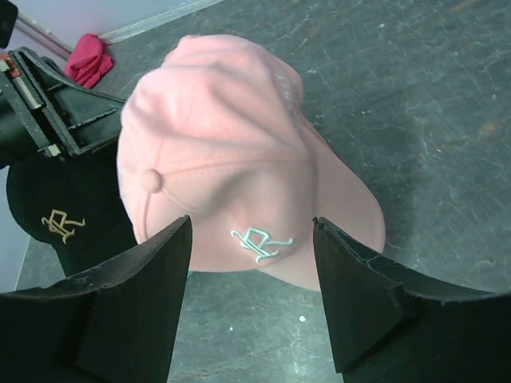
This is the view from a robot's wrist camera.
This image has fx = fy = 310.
Moving the black cap at <66, 203> the greatest distance sideways to touch a side border, which border, left or right, would it touch?

right

If the black cap at <66, 203> slid a bit rightward in the camera's view, would the room between it and the gripper become larger or smaller?

smaller

If the rule is 'grab the pink cap at <220, 149> unless it is closer to the camera than the black cap at <66, 203>', should the pink cap at <220, 149> be grabbed?

no

